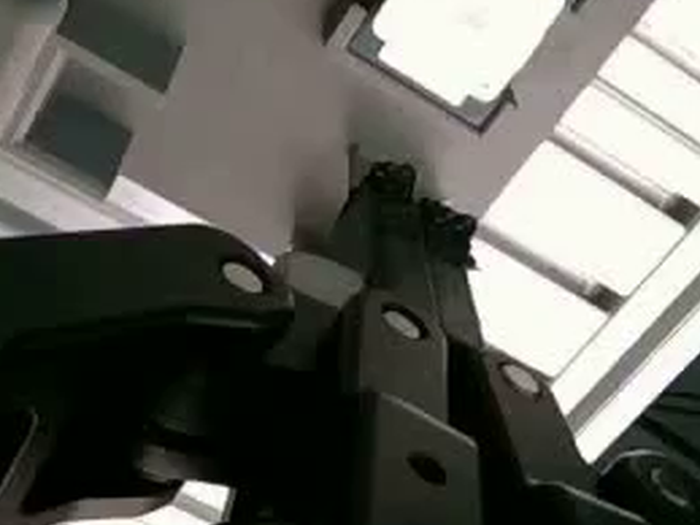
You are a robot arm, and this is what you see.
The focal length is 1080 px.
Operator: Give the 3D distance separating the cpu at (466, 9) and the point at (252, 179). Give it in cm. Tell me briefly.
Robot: The cpu at (466, 9) and the point at (252, 179) are 8.6cm apart.
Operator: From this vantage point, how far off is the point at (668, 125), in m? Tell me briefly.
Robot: Along the camera's viewing axis, the point at (668, 125) is 0.344m out.
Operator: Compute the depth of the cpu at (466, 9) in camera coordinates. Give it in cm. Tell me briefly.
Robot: Looking through the camera, the cpu at (466, 9) is about 30.1cm away.
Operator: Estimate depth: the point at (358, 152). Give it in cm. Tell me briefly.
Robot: The point at (358, 152) is at a depth of 33.6cm.
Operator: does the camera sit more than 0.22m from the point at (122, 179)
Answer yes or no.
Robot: Yes
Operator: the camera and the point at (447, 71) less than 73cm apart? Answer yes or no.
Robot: Yes
